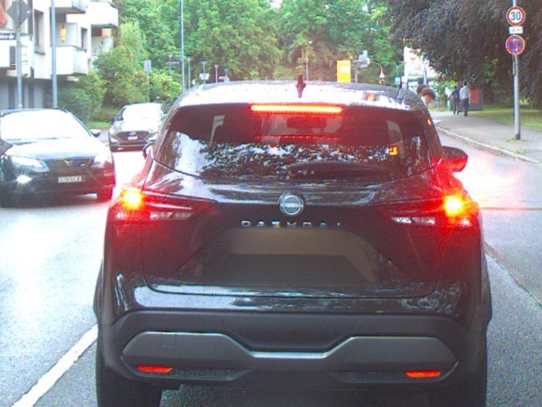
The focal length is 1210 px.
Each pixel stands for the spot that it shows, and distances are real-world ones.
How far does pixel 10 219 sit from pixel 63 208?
1841 mm

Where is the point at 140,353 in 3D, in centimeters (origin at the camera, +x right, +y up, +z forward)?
(-54, -59, 516)

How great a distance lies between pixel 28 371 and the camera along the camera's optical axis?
7.15 metres

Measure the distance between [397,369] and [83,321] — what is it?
13.0ft

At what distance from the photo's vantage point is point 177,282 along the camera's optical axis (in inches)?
199

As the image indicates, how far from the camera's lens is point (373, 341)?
507 centimetres

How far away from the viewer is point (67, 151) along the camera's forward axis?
19.2 metres

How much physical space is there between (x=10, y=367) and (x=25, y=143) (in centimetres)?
1196

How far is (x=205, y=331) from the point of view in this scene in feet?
16.8

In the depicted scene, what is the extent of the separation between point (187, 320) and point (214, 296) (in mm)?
142

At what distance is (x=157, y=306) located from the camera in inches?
204

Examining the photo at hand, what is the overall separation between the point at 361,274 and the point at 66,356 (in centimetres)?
292

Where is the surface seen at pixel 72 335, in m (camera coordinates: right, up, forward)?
(-1.29, -0.81, 8.12)

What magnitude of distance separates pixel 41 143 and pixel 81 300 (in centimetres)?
973

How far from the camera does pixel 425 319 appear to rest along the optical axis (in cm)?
509

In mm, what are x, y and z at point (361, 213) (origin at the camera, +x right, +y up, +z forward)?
(382, -40, 5115)

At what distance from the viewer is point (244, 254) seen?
516cm

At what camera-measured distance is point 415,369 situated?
16.9 ft
